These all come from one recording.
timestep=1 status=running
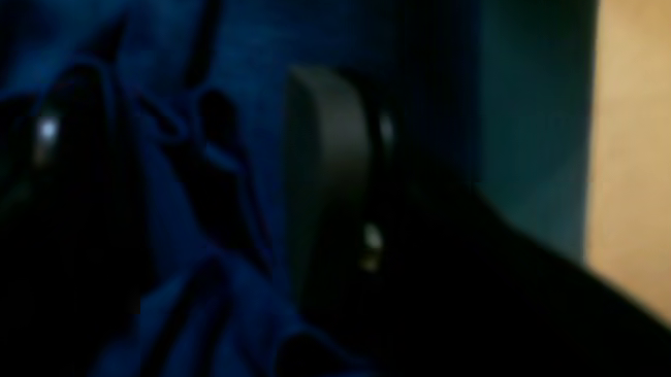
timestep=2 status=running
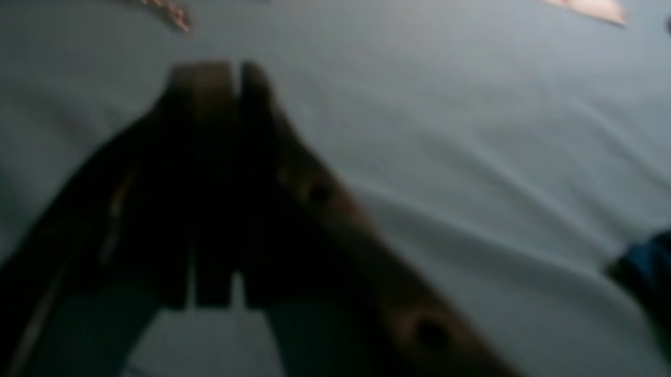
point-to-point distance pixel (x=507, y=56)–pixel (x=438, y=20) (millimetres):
72
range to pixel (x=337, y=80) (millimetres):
429
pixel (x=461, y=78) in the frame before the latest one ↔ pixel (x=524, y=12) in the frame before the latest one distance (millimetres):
29
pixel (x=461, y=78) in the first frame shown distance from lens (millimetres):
157
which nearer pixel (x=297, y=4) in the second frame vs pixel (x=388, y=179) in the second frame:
pixel (x=388, y=179) in the second frame
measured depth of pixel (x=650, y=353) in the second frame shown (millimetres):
394
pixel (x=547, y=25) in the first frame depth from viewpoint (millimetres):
170
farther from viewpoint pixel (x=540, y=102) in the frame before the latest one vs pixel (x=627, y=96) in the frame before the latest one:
pixel (x=627, y=96) in the frame before the latest one
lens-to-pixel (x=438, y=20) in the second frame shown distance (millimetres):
559
